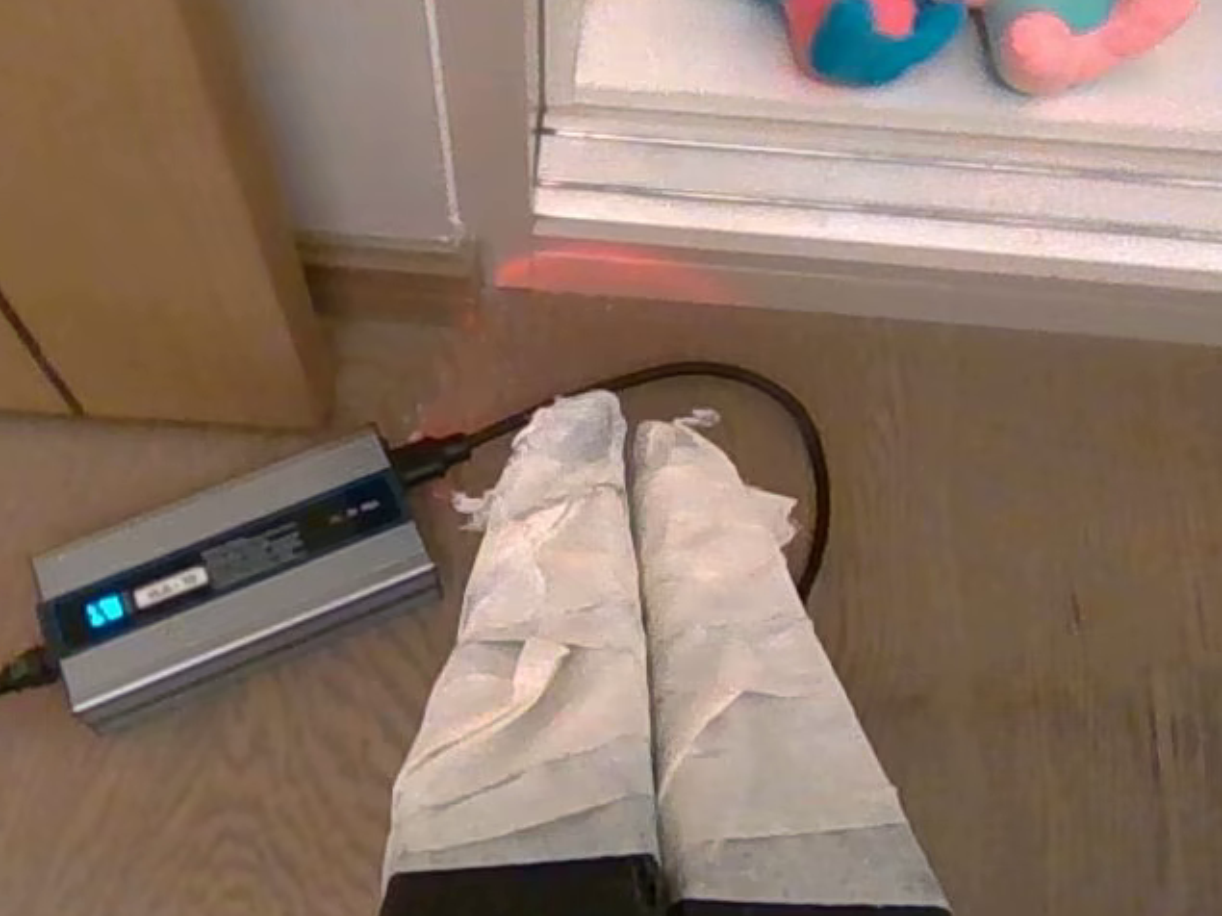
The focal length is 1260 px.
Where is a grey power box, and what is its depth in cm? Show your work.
Position in the image: (224, 580)
Edge pixels: (51, 650), (407, 510)
Apparent size = √((407 - 51)² + (650 - 510)²) = 383 px
True size ≈ 21.7 cm
Depth = focal length · true size / apparent size = 1260 · 21.7 / 383 = 71.4 cm
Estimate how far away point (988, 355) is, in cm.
83.1
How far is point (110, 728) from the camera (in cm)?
72.7
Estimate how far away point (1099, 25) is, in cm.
76.1
